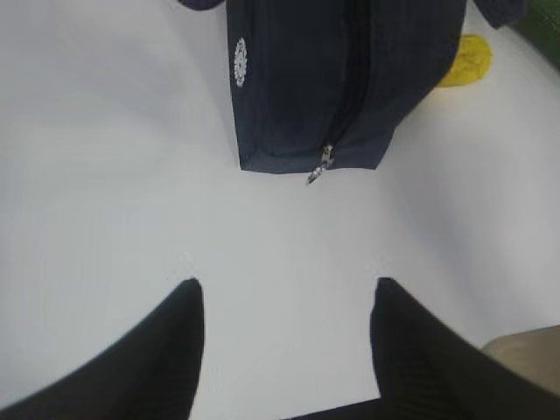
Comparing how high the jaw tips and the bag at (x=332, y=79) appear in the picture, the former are lower.
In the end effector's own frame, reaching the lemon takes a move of 6 inches to the right, 2 inches up and 12 inches forward.
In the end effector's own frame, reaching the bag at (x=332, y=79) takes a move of 1 inch to the right, 2 inches up and 7 inches forward.
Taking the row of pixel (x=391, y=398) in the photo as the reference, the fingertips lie above it.
